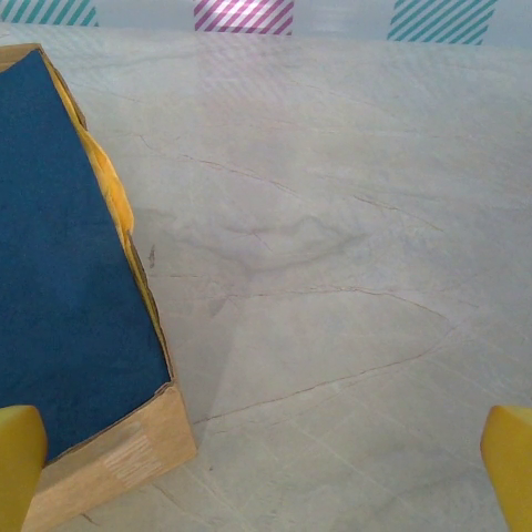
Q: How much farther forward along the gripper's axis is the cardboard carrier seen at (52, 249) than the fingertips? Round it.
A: About 7 centimetres.
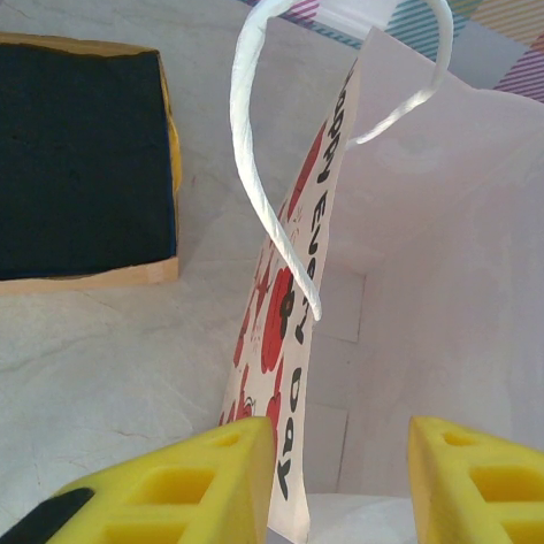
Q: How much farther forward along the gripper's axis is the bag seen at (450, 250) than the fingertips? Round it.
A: About 21 centimetres.
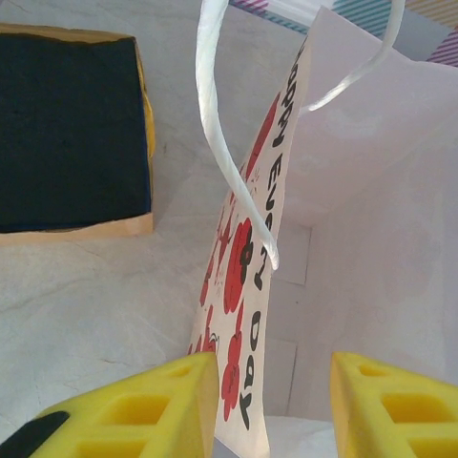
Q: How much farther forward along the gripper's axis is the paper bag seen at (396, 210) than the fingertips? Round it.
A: About 19 centimetres.
